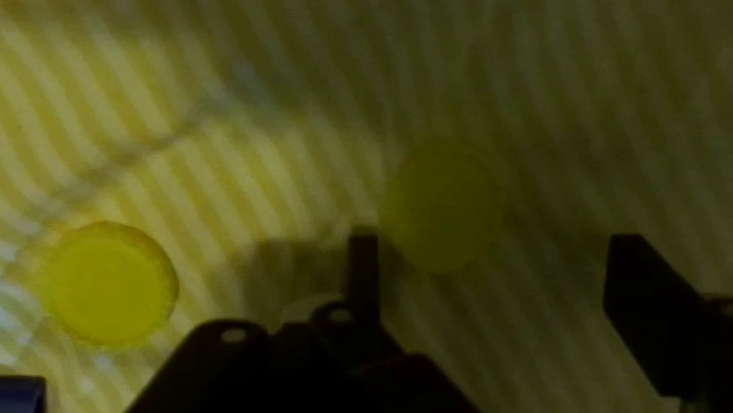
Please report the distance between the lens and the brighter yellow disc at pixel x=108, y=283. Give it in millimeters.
roughly 168 mm
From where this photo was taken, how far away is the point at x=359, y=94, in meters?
roughly 0.154 m
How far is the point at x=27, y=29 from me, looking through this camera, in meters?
roughly 0.146 m
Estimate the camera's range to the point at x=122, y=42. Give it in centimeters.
roughly 14.8 cm
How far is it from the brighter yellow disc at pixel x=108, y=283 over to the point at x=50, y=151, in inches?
roughly 1.4 in
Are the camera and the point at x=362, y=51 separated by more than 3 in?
yep
